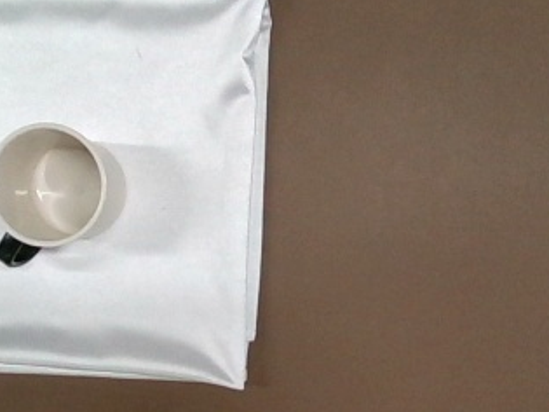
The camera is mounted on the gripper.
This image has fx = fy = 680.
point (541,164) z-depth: 601 millimetres
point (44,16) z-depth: 608 millimetres
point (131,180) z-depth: 606 millimetres
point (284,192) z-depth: 606 millimetres
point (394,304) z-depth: 601 millimetres
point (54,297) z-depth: 600 millimetres
